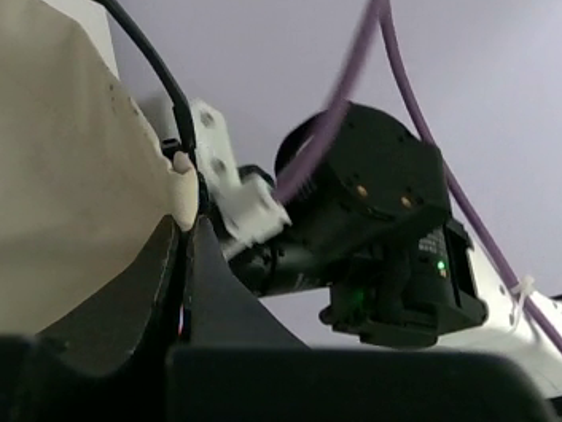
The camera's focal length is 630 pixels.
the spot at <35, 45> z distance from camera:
0.184 m
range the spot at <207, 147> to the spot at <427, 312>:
0.161 m
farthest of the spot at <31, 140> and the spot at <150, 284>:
the spot at <31, 140>
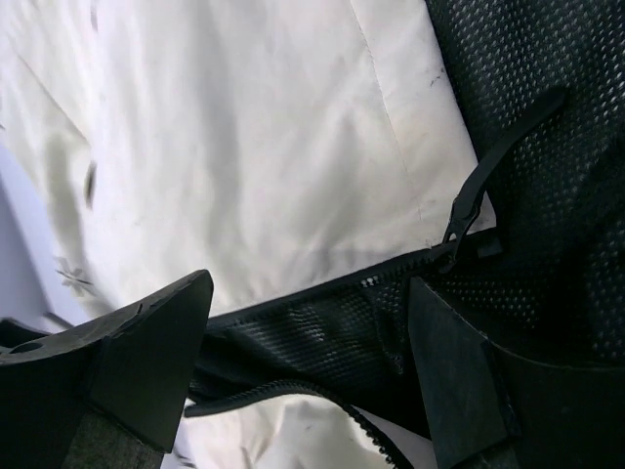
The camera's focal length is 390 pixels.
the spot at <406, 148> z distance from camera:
0.140 m
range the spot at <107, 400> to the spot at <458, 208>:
0.109 m
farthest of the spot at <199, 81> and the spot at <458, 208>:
the spot at <199, 81>
